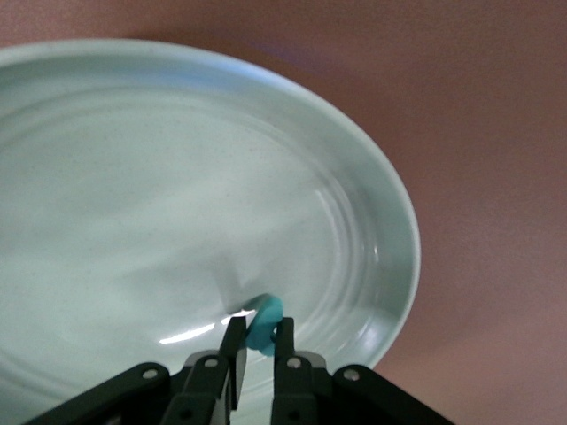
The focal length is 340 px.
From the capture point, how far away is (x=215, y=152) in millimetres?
116

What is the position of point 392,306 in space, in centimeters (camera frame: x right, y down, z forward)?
(4.6, 4.0, 14.7)

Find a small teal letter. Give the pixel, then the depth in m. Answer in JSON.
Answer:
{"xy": [265, 320], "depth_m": 0.152}

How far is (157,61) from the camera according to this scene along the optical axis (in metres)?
0.081

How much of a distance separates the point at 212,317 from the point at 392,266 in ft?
0.276

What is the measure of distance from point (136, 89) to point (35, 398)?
15.2 cm

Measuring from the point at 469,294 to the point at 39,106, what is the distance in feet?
0.694

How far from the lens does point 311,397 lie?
9.4 cm

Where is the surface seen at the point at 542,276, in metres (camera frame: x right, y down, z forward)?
(0.148, 0.036, 0.195)

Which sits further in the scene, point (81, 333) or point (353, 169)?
point (81, 333)

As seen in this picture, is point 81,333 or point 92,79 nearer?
point 92,79

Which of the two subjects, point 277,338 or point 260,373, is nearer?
point 277,338

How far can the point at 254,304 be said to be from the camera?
0.158 meters

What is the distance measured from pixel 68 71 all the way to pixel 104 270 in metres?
0.079

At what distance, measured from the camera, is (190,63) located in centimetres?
8.2

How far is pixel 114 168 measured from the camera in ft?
0.372

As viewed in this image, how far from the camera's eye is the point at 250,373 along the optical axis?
0.182 m

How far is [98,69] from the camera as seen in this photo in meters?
0.084
